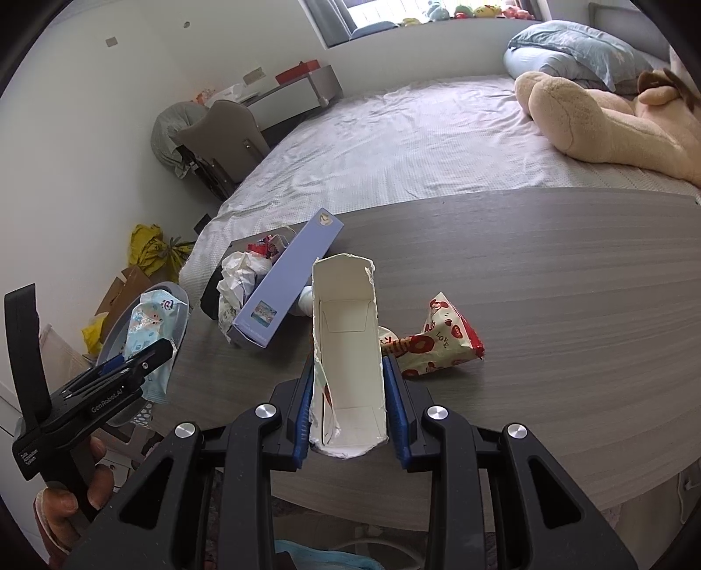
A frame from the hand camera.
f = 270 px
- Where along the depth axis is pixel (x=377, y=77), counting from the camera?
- 1248 millimeters
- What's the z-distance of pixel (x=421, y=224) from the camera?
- 262 millimeters
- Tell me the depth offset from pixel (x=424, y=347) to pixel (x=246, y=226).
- 484 millimeters
